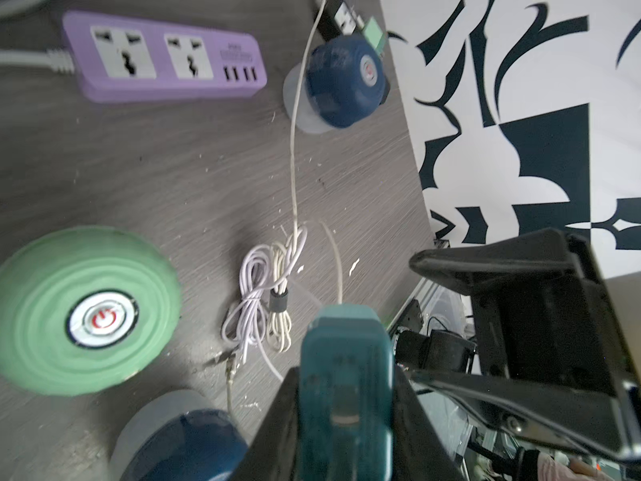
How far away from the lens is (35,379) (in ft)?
0.449

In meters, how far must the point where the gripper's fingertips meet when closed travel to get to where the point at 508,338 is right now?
0.117

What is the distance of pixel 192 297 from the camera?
0.288 meters

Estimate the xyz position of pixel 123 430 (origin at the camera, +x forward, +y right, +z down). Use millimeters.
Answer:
(248, -167, 151)

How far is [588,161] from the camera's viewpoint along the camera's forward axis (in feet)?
1.434

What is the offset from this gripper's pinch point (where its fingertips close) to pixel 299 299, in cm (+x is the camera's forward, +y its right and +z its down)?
(28.2, -3.5, 2.8)

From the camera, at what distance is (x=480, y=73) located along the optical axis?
1.599 ft

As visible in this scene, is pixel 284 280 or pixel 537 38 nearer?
pixel 284 280

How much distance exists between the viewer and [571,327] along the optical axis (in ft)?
0.406

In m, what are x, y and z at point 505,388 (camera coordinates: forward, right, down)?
(0.108, 0.077, 0.058)

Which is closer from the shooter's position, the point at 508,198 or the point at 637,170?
the point at 637,170

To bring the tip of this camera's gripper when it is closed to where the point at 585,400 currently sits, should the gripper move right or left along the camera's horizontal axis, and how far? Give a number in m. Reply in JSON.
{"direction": "right", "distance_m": 0.102}

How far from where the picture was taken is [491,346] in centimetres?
15.5

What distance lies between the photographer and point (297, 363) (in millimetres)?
380

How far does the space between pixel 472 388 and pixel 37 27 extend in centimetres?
35.3

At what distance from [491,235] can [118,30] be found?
2.325 ft

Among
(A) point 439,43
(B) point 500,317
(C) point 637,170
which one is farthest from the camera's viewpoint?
(A) point 439,43

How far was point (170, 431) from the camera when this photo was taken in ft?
0.681

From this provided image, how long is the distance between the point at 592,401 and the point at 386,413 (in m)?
0.103

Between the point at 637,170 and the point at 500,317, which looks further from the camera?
the point at 637,170

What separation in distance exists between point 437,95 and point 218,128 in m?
0.483

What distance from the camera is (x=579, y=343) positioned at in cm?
12.0

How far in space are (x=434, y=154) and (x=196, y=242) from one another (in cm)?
55.5

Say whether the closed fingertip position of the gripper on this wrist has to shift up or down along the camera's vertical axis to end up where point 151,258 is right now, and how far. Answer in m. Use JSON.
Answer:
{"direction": "up", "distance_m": 0.038}

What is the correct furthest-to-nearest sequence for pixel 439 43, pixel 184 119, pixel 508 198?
pixel 508 198
pixel 439 43
pixel 184 119

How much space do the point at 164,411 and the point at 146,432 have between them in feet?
0.069

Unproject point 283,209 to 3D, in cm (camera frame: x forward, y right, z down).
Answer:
(35.7, -4.7, -4.0)
